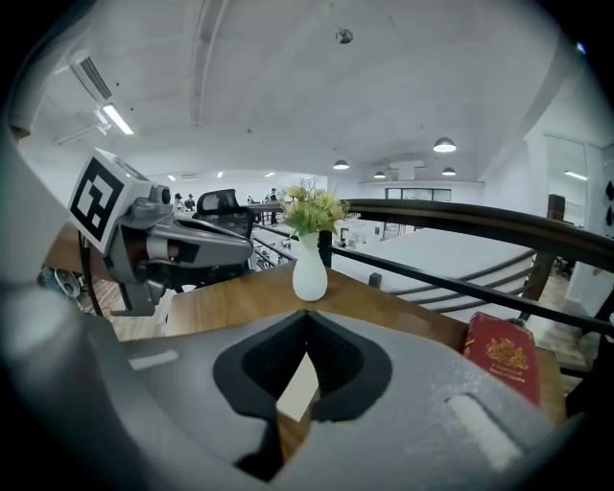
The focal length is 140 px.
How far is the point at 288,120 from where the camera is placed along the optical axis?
3.140m

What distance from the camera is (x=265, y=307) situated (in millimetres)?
379

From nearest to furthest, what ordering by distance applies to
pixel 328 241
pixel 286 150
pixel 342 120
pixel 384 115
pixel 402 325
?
pixel 402 325
pixel 328 241
pixel 384 115
pixel 342 120
pixel 286 150

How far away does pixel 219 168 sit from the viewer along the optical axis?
325.5cm

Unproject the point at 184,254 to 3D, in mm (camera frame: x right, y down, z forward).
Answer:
(-111, 12, 108)

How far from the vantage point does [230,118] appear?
8.688 ft

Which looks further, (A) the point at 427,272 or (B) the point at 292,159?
(B) the point at 292,159

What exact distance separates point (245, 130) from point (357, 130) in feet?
9.985

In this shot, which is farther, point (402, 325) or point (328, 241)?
point (328, 241)

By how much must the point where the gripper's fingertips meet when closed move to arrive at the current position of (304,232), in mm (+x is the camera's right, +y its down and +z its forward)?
(0, -73, 240)

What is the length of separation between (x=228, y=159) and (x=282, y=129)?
5.546 feet

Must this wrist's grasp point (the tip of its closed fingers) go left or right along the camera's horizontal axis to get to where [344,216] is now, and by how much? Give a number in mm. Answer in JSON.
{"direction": "right", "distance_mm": 104}

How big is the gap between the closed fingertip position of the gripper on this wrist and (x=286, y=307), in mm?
306

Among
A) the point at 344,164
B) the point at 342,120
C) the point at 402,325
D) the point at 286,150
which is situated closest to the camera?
the point at 402,325

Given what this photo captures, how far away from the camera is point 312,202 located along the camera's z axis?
1.057ft

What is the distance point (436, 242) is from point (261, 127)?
444.4cm

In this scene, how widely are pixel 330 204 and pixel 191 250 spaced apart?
29.1 cm

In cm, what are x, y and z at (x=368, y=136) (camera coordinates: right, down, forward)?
(182.4, -310.5, 357.7)

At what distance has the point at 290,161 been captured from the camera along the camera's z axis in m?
4.065

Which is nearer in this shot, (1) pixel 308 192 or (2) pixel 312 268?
(1) pixel 308 192

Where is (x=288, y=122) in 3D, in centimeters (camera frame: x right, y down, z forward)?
(-51.1, -316.9, 321.7)

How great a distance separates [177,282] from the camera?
0.136 metres

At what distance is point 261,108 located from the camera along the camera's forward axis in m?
2.600

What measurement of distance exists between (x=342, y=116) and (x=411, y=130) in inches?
72.80

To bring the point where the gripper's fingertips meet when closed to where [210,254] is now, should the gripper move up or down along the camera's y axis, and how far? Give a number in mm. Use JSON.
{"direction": "up", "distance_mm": 40}

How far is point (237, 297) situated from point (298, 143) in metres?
4.635

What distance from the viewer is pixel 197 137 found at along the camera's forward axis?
2.553 metres
